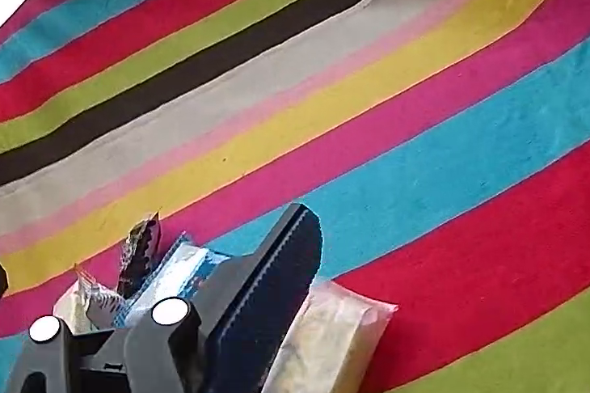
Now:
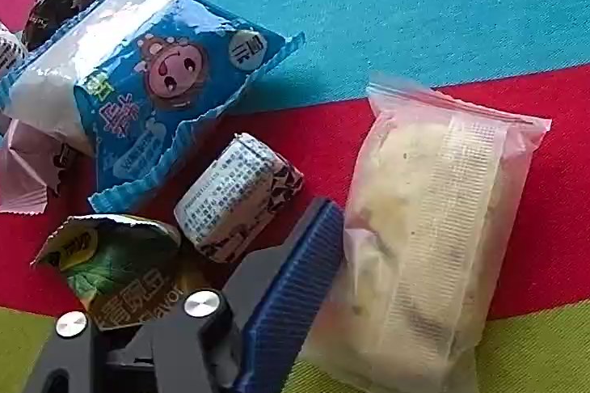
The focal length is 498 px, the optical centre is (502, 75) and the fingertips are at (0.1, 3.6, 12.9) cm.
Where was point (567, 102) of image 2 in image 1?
[418, 260]
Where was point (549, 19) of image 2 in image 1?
[410, 208]
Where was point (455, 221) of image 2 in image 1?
[333, 353]
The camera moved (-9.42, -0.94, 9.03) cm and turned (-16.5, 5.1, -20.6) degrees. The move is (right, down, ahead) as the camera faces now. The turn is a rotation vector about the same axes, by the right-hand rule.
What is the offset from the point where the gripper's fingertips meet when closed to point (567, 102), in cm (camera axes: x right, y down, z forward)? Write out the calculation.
In image 1: (418, 260)
Lens distortion: noticeable, but triangulation still works here
Corrected for the turn = (418, 260) rotated by (16.5, -5.1, 20.6) degrees = (344, 67)
Shift in x = 344 − 567 = -223 px
Pixels from centre = 344 − 502 = -158 px
Depth = (focal length × move right − pixels from centre × move ahead) / shift = (498 × (-9.42) − (-158) × 9.03) / (-223) = (-4691.16 − (-1426.74)) / (-223) = -3264.42 / (-223) = 14.6 cm
Right of the camera = (x − centre x) × depth / focal length = (567 − 502) × 14.6 / 498 = 1.9 cm
Down from the camera = (y − centre y) × depth / focal length = (102 − 75) × 14.6 / 498 = 0.8 cm
From the fingertips = (right, down, depth) − fingertips = (1.9, 0.8, 14.6) − (0.1, 3.6, 12.9) = (1.8, -2.8, 1.7) cm
Would closing now pinch that exact spot? no
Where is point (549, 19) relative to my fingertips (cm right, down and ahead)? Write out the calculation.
In image 1: (410, 208)
Lens distortion: small
Corrected for the turn = (410, 208) rotated by (16.5, -5.1, 20.6) degrees = (351, 17)
Shift in x = 351 − 549 = -198 px
Pixels from centre = 351 − 502 = -151 px
Depth = (focal length × move right − pixels from centre × move ahead) / shift = (498 × (-9.42) − (-151) × 9.03) / (-198) = (-4691.16 − (-1363.53)) / (-198) = -3327.63 / (-198) = 16.8 cm
Right of the camera = (x − centre x) × depth / focal length = (549 − 502) × 16.8 / 498 = 1.6 cm
Down from the camera = (y − centre y) × depth / focal length = (19 − 75) × 16.8 / 498 = -1.9 cm
From the fingertips = (right, down, depth) − fingertips = (1.6, -1.9, 16.8) − (0.1, 3.6, 12.9) = (1.5, -5.5, 3.9) cm
Would closing now pinch that exact spot? no
